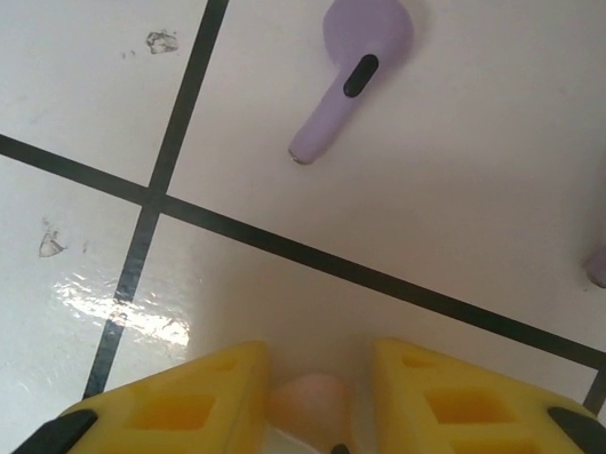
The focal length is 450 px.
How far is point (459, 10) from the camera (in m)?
0.085
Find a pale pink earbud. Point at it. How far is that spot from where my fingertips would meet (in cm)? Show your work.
Where the fingertips would meet: at (319, 363), depth ≈ 9.3 cm
Pale pink earbud: at (309, 400), depth ≈ 9.1 cm
Ahead = object depth − fingertip depth = 9.1 − 9.3 = -0.2 cm
Right of the fingertips ≈ -0.2 cm
Down from the fingertips ≈ 0.7 cm
Straight-line distance = √(ahead² + right² + down²) = √((-0.2)² + (-0.2)² + 0.7²) = 0.8 cm
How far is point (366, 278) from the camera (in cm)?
9.2
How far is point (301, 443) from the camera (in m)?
0.091
